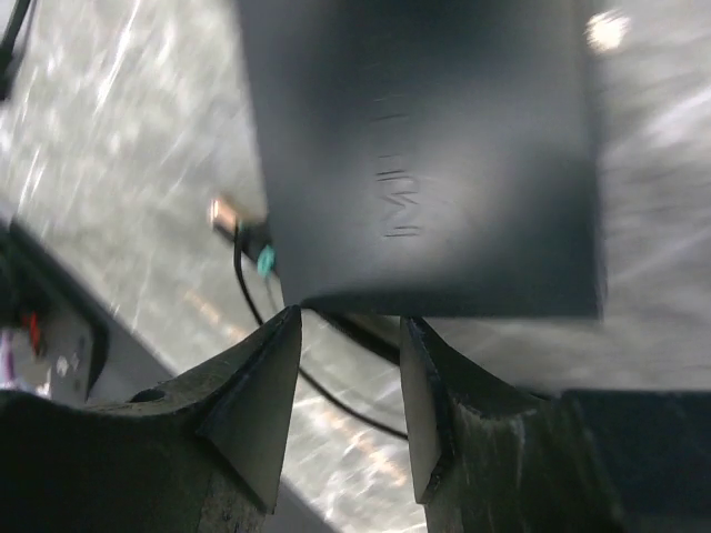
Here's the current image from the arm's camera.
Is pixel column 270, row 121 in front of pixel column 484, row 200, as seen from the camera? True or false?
false
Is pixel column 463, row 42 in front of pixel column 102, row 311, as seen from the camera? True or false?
true
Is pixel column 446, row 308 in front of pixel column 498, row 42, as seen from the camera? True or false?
false
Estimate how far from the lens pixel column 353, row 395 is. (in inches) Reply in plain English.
The depth is 7.1 inches.
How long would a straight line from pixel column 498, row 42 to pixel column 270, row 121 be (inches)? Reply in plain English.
I get 2.9 inches.
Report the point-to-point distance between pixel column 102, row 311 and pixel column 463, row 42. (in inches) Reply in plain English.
Just about 10.3 inches.
